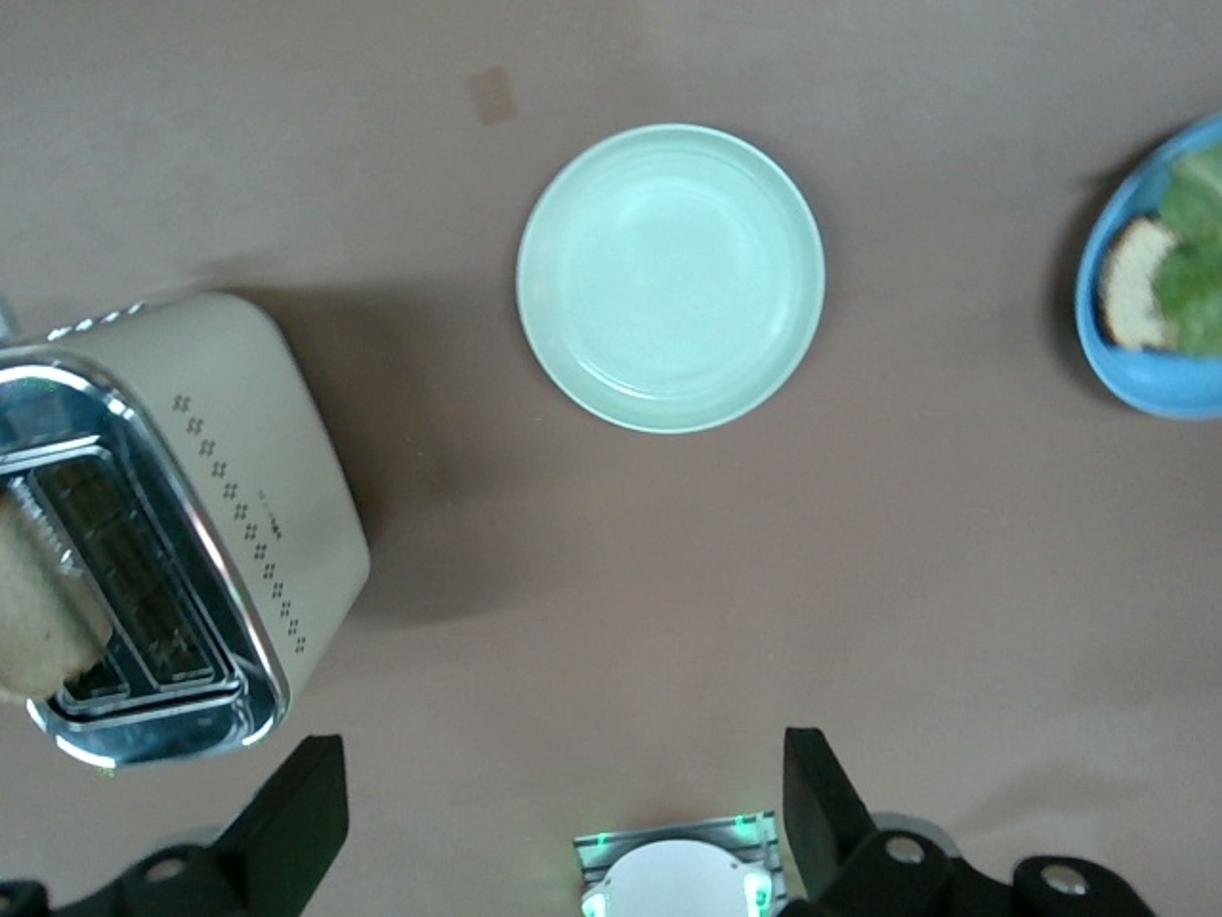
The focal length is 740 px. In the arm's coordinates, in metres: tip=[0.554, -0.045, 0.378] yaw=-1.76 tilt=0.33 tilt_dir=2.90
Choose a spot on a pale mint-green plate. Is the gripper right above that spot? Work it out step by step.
Pale mint-green plate: at (673, 249)
Spot straight below the gripper: (608, 332)
Error right in the image ≈ 0.045 m
Error up in the image ≈ 0.053 m
Image right, in the arm's axes = (cos(yaw), sin(yaw)) = (cos(-1.76), sin(-1.76)) = (-0.188, -0.982)
Image up, in the arm's axes = (-sin(yaw), cos(yaw)) = (0.982, -0.188)
Move = error right × image right + error up × image up = 0.045 × (-0.188, -0.982) + 0.053 × (0.982, -0.188) = (0.044, -0.054) m
Target = tip + move = (0.554, -0.045) + (0.044, -0.054) = (0.598, -0.099) m
Length of the move = √(0.044² + (-0.054)²) = 0.070 m
Lined up (within 0.02 m)? 0.070 ≥ 0.02, so no
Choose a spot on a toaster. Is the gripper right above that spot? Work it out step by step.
Toaster: at (167, 453)
Spot straight below the gripper: (608, 332)
Error right in the image ≈ -0.217 m
Error up in the image ≈ -0.015 m
Image right, in the arm's axes = (cos(yaw), sin(yaw)) = (cos(-1.76), sin(-1.76)) = (-0.188, -0.982)
Image up, in the arm's axes = (-sin(yaw), cos(yaw)) = (0.982, -0.188)
Move = error right × image right + error up × image up = -0.217 × (-0.188, -0.982) + (-0.015) × (0.982, -0.188) = (0.026, 0.216) m
Target = tip + move = (0.554, -0.045) + (0.026, 0.216) = (0.580, 0.171) m
Length of the move = √(0.026² + 0.216²) = 0.218 m
Lined up (within 0.02 m)? 0.218 ≥ 0.02, so no
